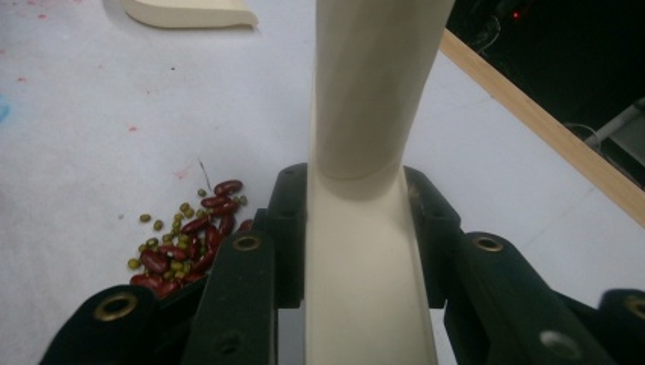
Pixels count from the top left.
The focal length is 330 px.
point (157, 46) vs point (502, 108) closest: point (157, 46)
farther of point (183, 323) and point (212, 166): point (212, 166)
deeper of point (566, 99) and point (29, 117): point (566, 99)
